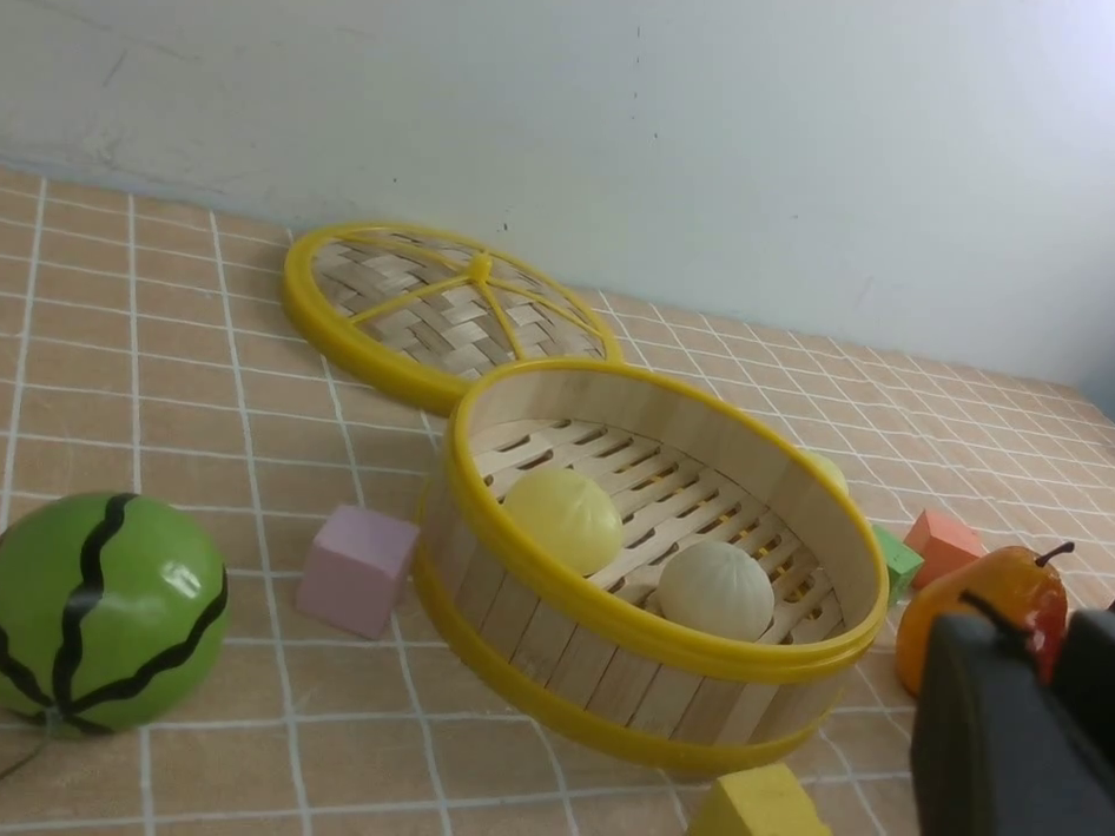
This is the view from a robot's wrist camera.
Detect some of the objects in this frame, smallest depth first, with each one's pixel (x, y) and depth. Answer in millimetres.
1. bamboo steamer basket: [592, 659], 414 mm
2. purple block: [357, 565], 416 mm
3. orange pumpkin toy: [1021, 584], 508 mm
4. green block: [903, 564], 592 mm
5. red block: [945, 545], 628 mm
6. woven bamboo steamer lid: [417, 315], 633 mm

